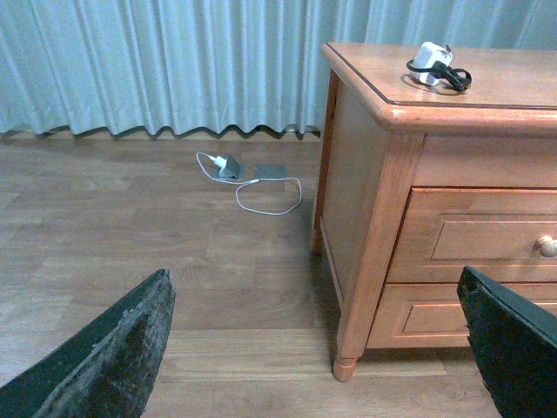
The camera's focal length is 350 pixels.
> how far away is the point at <41, 300> from the camera in this shot
Use centimetres.
79.0
> Does the gap between the lens and the charger located at <428, 62> exceed 50 cm? Answer yes or no.
No.
> The point at <30, 20> vs the point at <418, 104>, which is nearer the lens?
point at <418, 104>
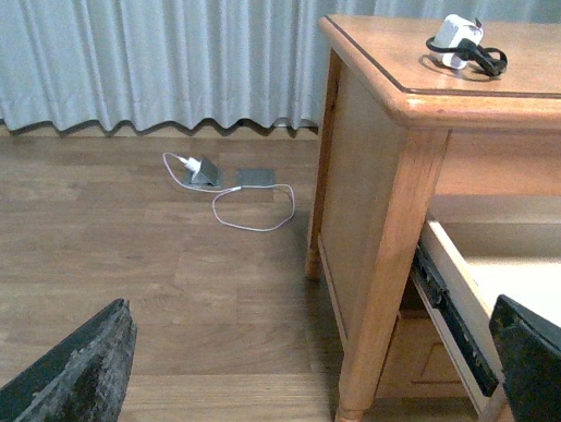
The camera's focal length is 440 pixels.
> how far away is the point at <515, 406> from the camera in this shot
Use centimetres.
8.9
> Does the gap between the lens and the cabinet leg located at <368, 321> exceed 120 cm? Answer yes or no.
No.
> The curtain located at <113, 39> vs the charger located at <452, 37>, which is nearer the lens?
charger
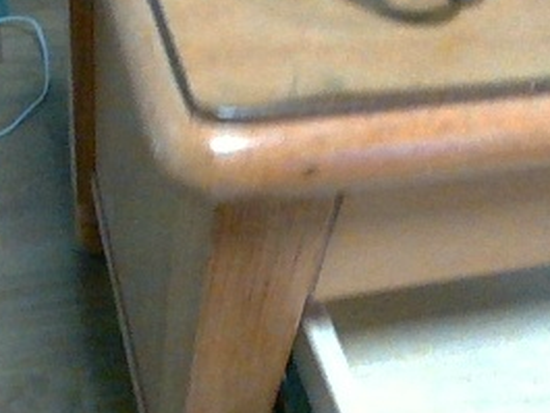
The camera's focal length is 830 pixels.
> how far away is the point at <328, 285> from the camera in this shot
Use centimetres.
28.0
> Does the gap between the lens and the point at <266, 233> exceed 19 cm? Answer yes or no.
Yes.
> The point at <343, 13> vs the point at <532, 339>, which is nearer the lens?
point at <343, 13>
